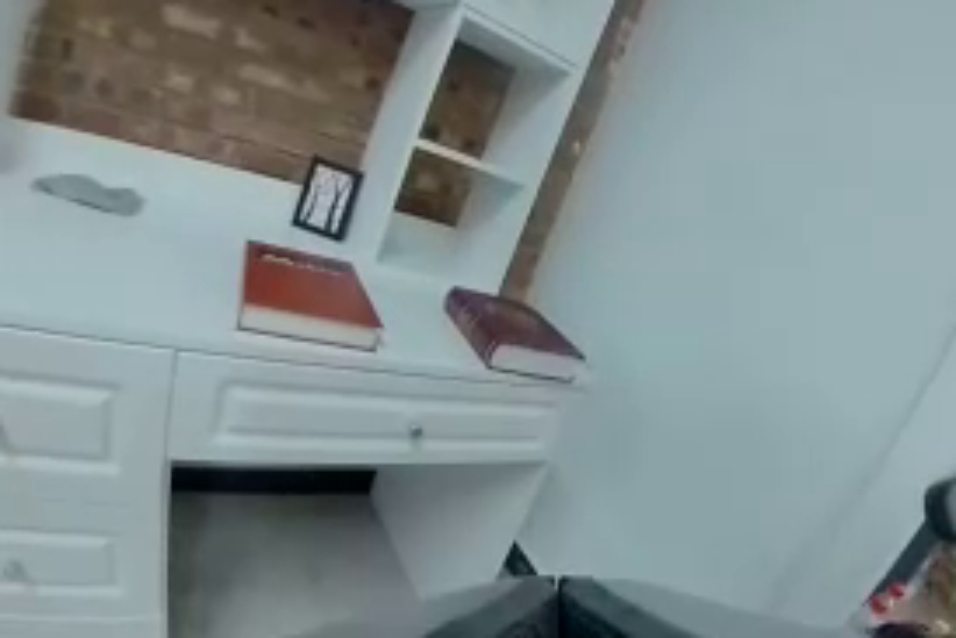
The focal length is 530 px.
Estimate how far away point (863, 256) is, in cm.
85.5
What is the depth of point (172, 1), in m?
0.785
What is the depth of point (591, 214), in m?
1.402
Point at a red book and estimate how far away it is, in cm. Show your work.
Position in the image: (294, 294)
Edge pixels: (240, 285), (371, 305)
Size in pixels = sqrt((371 - 240)**2 + (305 - 285)**2) = 133 px
Real size ~ 16.6 cm
Distance = focal length * real size / size in pixels = 530 * 16.6 / 133 = 66.2 cm
